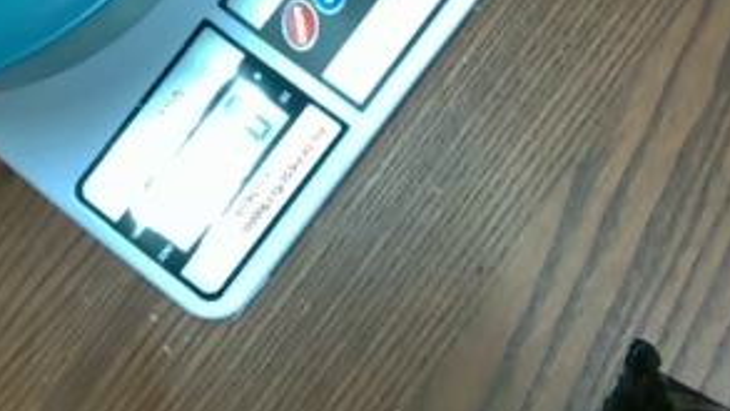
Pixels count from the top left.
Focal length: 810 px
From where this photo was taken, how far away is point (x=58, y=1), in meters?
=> Roughly 0.24 m.
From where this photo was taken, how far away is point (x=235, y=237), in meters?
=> Roughly 0.24 m.
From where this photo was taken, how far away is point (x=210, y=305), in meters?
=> Roughly 0.24 m.
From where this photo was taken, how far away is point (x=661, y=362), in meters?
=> Roughly 0.26 m.
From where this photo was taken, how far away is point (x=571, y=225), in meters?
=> Roughly 0.26 m.
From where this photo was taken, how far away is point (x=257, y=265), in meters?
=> Roughly 0.24 m.
